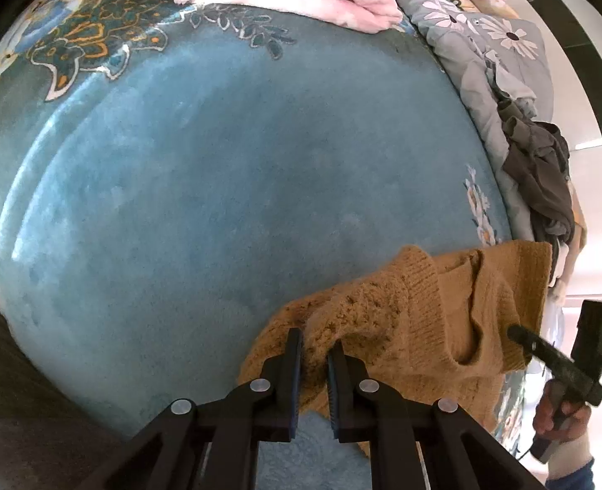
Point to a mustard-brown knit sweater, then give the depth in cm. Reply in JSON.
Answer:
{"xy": [422, 316], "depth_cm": 14.0}

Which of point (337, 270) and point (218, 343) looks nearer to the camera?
point (218, 343)

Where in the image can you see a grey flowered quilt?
(492,44)

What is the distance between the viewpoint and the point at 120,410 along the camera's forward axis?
9.1cm

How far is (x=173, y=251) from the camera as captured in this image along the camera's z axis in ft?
0.399

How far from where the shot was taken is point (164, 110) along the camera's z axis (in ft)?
0.407

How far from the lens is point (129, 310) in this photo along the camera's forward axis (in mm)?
106

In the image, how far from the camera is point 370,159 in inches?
8.04

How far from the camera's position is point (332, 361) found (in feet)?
0.286

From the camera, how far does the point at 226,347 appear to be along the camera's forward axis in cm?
12.8

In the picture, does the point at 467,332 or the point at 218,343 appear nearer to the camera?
the point at 218,343

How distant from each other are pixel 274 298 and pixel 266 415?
86mm

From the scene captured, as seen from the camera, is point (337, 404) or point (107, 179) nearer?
point (337, 404)

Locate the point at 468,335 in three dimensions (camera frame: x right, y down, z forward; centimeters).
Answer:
(18.7, 9.7, 22.6)

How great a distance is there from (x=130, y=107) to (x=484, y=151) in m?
0.541

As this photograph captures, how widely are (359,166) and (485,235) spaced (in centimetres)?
27.2

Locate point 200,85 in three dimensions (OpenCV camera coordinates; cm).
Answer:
(-6.7, -10.7, 13.6)

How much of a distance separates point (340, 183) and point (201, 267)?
114mm

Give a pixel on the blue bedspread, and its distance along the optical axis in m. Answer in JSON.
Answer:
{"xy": [221, 182], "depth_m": 0.139}

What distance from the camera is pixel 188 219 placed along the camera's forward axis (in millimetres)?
127
